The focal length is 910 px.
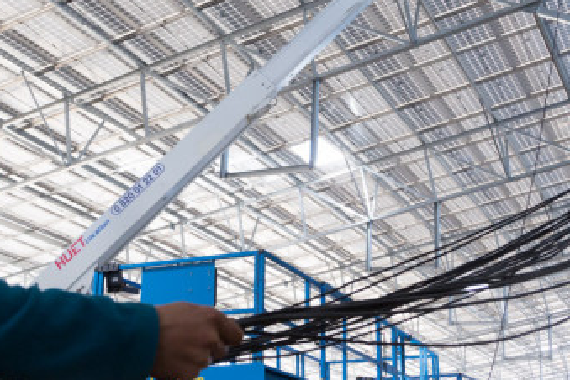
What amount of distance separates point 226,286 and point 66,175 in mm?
10732

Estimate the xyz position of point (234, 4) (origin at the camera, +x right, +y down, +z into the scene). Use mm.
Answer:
(-837, -3078, 14939)

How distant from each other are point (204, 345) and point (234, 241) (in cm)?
2438

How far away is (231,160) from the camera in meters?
20.5

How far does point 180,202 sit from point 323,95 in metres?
6.10

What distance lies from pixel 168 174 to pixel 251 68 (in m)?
7.90

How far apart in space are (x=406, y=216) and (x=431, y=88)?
7230mm

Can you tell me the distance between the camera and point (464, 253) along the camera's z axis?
94.4 ft

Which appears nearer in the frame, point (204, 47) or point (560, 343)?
point (204, 47)

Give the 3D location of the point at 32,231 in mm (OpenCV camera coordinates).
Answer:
(-6570, 1064, 23602)

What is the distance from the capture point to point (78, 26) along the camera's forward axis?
15.0m

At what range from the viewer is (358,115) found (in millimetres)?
19318

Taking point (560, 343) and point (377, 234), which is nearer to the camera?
point (377, 234)

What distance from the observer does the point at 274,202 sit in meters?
23.3

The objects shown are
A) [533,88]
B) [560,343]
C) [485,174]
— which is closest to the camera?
[533,88]

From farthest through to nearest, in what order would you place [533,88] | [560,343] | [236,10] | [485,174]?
[560,343] > [485,174] > [533,88] > [236,10]

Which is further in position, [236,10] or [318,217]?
[318,217]

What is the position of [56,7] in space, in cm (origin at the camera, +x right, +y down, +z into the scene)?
(-365, -292, 1437)

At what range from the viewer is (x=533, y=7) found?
15049 mm

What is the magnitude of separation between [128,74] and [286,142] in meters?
4.89

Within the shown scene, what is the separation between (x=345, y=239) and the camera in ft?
86.0

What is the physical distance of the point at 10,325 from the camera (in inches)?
48.5

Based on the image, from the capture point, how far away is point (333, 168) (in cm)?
2152
